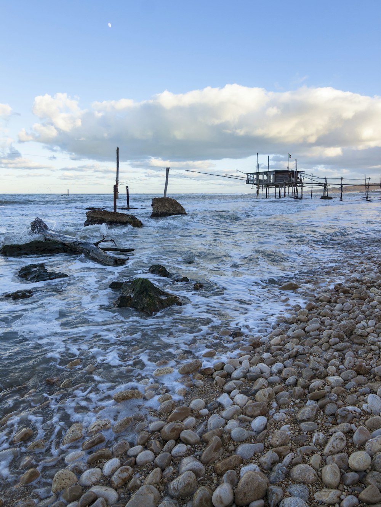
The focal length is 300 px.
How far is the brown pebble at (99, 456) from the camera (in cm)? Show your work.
Endpoints: (87, 460), (111, 452)
Real size ≈ 17.6 cm
Size in pixels = sqrt((111 - 87)^2 + (460 - 452)^2) = 25 px
Distance from the camera = focal length * real size / size in pixels = 300 * 17.6 / 25 = 211.2 cm
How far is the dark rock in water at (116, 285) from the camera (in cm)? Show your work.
Endpoints: (109, 287), (124, 282)
Real size ≈ 32.8 cm
Size in pixels = sqrt((124 - 109)^2 + (287 - 282)^2) = 16 px
Distance from the camera = focal length * real size / size in pixels = 300 * 32.8 / 16 = 615.0 cm
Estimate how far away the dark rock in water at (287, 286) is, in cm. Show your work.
Endpoints: (279, 288), (299, 287)
Real size ≈ 38.9 cm
Size in pixels = sqrt((299 - 279)^2 + (288 - 287)^2) = 20 px
Distance from the camera = focal length * real size / size in pixels = 300 * 38.9 / 20 = 583.5 cm
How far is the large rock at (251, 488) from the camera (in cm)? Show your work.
Endpoints: (248, 471), (248, 504)
Real size ≈ 18.5 cm
Size in pixels = 504 - 471 = 33 px
Distance from the camera = focal length * real size / size in pixels = 300 * 18.5 / 33 = 168.2 cm
